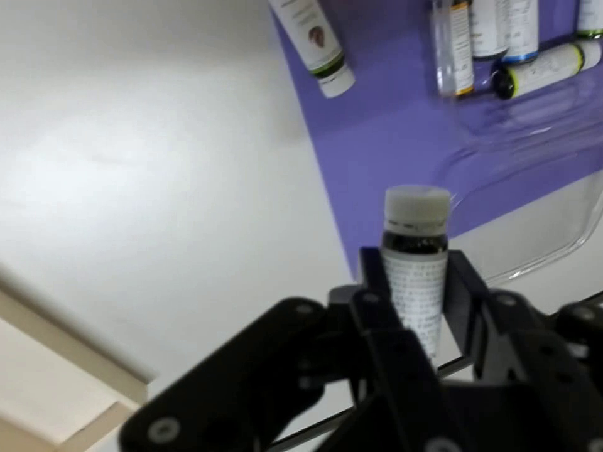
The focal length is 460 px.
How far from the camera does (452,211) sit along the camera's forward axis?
379mm

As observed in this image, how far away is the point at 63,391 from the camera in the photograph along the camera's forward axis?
1.152 feet

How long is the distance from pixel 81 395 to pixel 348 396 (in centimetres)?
22.9

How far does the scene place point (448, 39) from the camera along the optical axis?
291 mm

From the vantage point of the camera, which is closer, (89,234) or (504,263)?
(89,234)

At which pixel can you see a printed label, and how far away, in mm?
[414, 294], 155 mm

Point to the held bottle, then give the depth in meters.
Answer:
[415, 269], 0.155 meters

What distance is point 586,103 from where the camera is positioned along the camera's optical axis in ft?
1.200

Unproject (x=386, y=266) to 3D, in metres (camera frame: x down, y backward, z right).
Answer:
(0.014, -0.159, 0.030)

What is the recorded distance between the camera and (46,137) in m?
0.275

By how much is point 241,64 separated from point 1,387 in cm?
27.8

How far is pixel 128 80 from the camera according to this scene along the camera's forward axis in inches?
10.77

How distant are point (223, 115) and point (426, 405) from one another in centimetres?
25.1

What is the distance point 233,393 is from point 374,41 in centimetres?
26.8

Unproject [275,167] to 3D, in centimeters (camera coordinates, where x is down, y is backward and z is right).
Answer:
(-4.0, -32.1, -1.8)

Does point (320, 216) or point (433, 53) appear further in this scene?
point (320, 216)

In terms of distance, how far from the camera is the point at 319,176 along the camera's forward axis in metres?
0.333

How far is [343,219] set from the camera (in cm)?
35.4

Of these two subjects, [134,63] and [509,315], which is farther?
[134,63]
